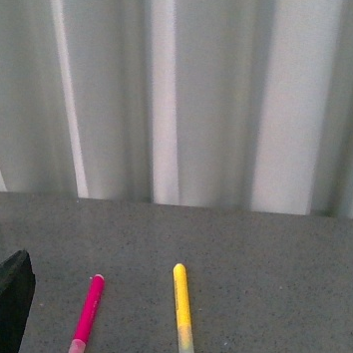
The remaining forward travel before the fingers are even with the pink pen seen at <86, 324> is 217 millimetres.
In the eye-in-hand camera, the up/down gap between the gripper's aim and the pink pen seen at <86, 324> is 288 millimetres down.
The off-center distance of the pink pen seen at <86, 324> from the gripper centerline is 86 millimetres left.
